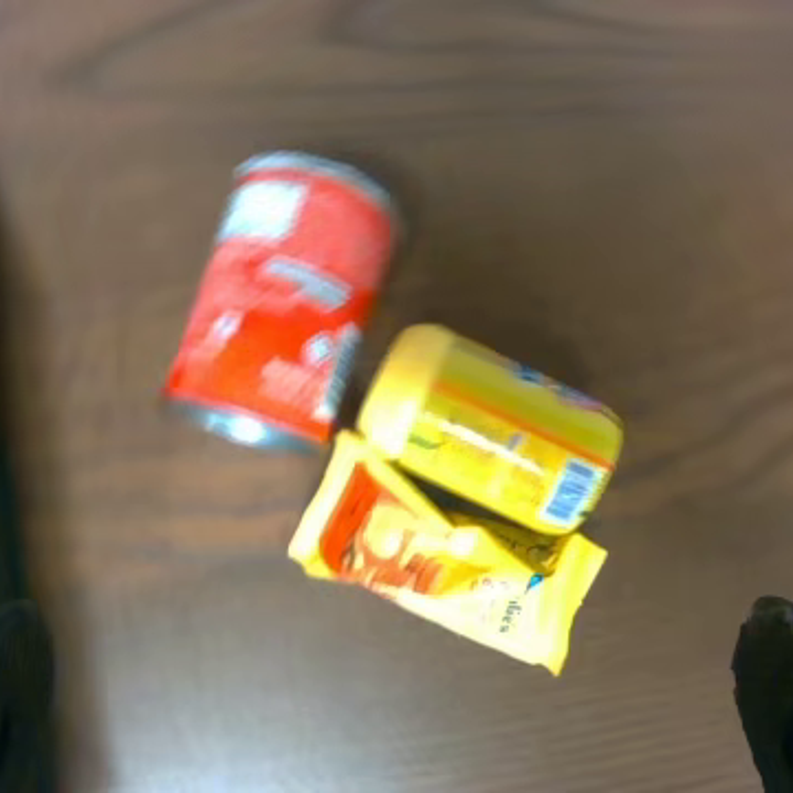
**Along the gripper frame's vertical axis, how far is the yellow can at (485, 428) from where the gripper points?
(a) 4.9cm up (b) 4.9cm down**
(b) 4.9cm down

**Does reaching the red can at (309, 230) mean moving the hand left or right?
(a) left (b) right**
(a) left

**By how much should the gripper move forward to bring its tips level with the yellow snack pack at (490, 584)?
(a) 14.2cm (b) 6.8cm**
(a) 14.2cm

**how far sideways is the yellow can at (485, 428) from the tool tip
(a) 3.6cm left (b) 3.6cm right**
(b) 3.6cm right

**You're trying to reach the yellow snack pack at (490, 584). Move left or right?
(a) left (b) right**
(b) right

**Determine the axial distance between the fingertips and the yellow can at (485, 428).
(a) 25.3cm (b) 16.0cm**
(b) 16.0cm

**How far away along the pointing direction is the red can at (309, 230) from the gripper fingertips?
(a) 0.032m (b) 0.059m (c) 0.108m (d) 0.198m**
(d) 0.198m

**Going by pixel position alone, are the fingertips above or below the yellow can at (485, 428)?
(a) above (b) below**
(b) below

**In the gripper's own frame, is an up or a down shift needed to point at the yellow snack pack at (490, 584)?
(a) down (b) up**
(a) down

